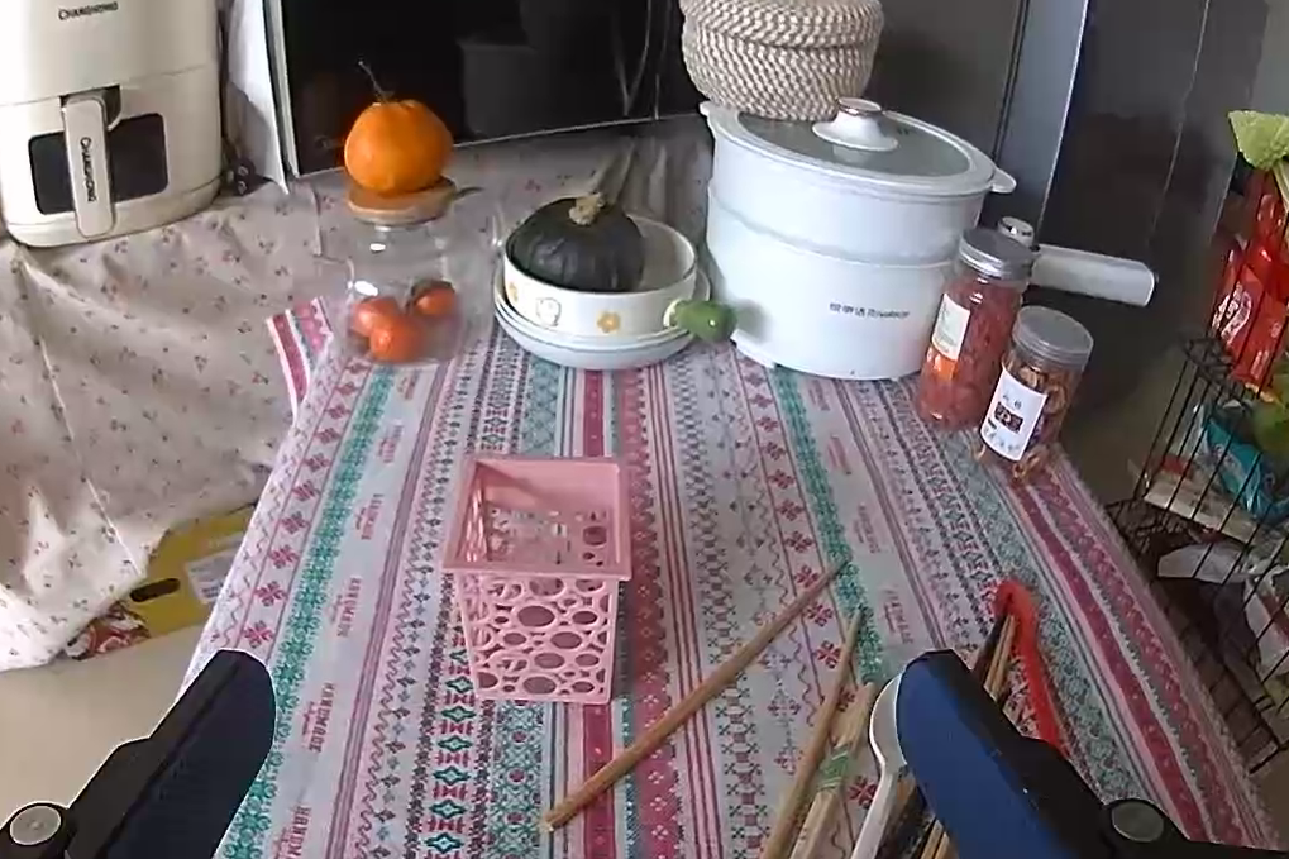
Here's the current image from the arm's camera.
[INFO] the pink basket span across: 7.1cm
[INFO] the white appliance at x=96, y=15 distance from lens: 48.0cm
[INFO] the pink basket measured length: 12.0cm
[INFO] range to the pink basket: 39.4cm
